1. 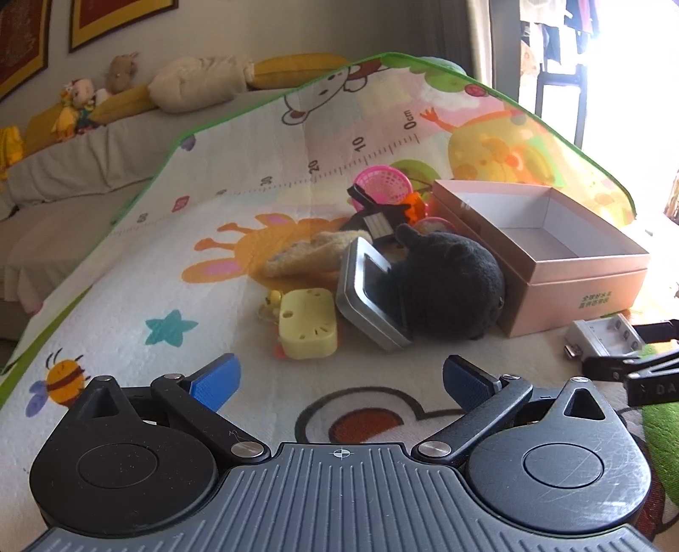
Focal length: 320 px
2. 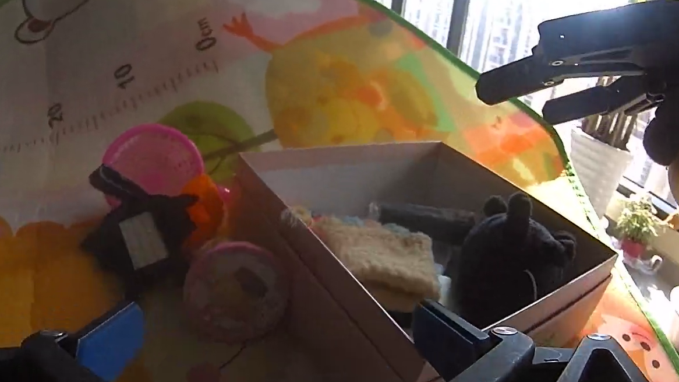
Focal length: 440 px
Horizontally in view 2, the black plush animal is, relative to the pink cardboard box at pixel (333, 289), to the right.
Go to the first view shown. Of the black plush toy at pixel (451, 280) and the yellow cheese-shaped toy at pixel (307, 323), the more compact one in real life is the yellow cheese-shaped toy.
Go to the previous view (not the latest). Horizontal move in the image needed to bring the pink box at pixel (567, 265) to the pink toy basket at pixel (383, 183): left.
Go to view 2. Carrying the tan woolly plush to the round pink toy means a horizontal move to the left in the frame.
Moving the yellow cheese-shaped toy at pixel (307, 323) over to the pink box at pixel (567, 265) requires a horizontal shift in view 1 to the right.
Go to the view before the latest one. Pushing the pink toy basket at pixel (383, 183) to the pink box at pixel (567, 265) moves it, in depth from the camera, closer
